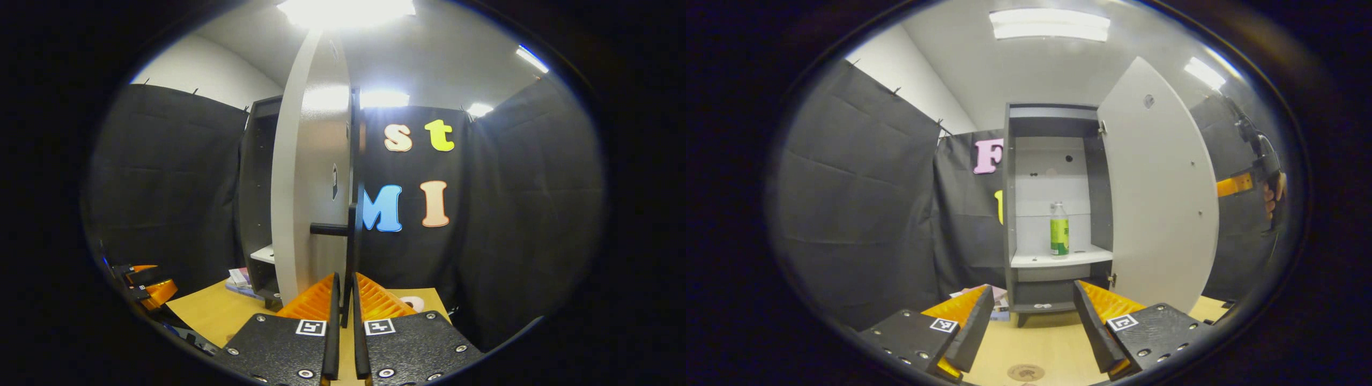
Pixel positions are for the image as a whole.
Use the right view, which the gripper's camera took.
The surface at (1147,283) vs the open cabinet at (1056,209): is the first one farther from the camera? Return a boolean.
False

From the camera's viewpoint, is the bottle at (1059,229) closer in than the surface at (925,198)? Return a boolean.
True

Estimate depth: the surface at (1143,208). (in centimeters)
36.5 centimeters.

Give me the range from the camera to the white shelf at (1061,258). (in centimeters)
54.5 centimeters.

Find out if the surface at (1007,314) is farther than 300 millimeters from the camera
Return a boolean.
True

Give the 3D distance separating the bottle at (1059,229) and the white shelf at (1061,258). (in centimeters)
11.7 centimeters.

